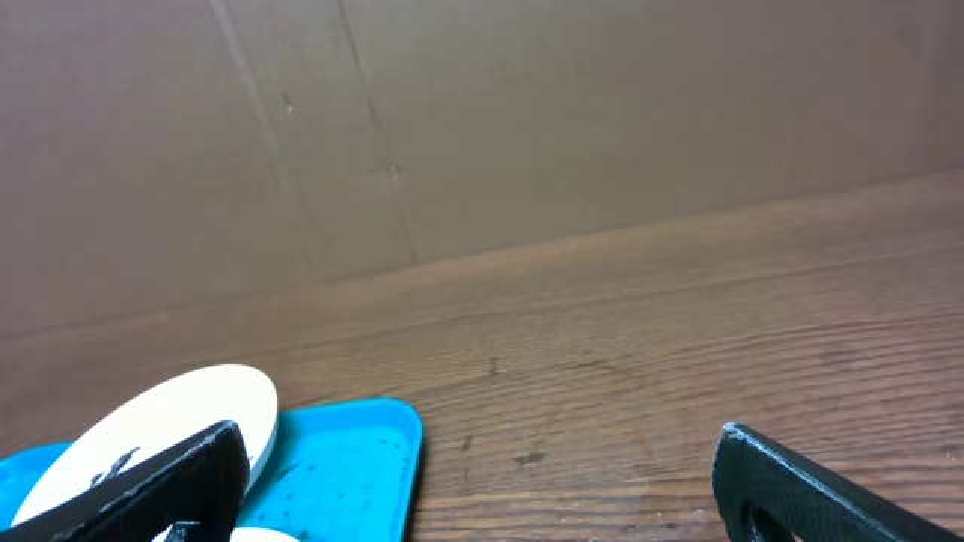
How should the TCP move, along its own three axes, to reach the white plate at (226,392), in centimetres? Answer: The gripper should go 21.8 centimetres to the left, 20.0 centimetres down and 26.4 centimetres forward.
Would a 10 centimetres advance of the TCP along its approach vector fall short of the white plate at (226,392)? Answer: Yes
